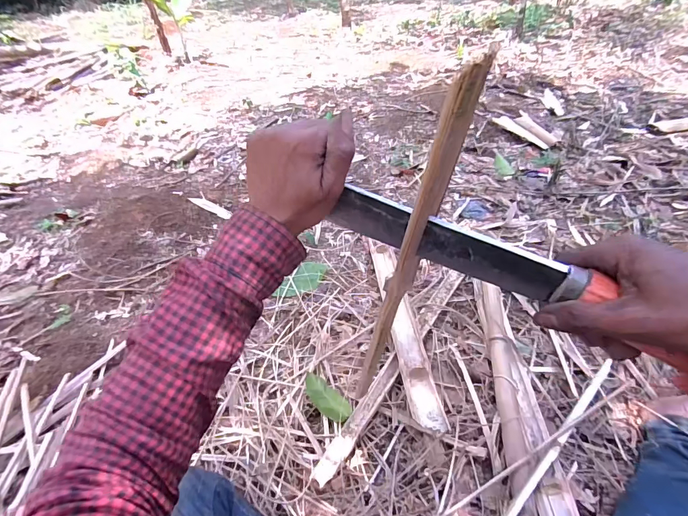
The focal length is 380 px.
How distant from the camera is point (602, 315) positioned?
0.233 m

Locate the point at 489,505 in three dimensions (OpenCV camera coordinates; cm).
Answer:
(22.8, 38.7, 59.7)

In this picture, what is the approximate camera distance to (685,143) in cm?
154.7

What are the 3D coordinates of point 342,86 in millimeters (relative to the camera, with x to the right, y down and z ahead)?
(-11, -1084, 2414)

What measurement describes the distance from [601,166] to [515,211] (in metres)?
0.507

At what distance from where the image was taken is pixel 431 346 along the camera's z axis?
80.4cm

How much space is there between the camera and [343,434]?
26.19 inches

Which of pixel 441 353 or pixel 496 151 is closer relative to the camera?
pixel 441 353

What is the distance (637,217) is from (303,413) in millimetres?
1165

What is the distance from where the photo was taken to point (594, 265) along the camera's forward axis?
0.252m

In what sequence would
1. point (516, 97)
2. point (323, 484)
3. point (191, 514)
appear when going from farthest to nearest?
point (516, 97), point (323, 484), point (191, 514)

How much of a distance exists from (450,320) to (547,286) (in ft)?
2.016

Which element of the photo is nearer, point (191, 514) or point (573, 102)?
point (191, 514)

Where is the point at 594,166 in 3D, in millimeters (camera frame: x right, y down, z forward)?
(943, -347, 1439)

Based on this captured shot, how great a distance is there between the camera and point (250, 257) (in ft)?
0.942

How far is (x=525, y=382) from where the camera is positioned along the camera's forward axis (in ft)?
2.419

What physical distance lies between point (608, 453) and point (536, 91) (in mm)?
1953

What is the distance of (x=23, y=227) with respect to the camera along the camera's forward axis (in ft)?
4.505

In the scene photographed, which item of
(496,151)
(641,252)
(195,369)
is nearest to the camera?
(641,252)

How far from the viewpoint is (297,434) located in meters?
0.687

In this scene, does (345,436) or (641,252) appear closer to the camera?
(641,252)

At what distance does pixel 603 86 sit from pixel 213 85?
7.768 ft

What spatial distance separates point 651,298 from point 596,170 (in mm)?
1444
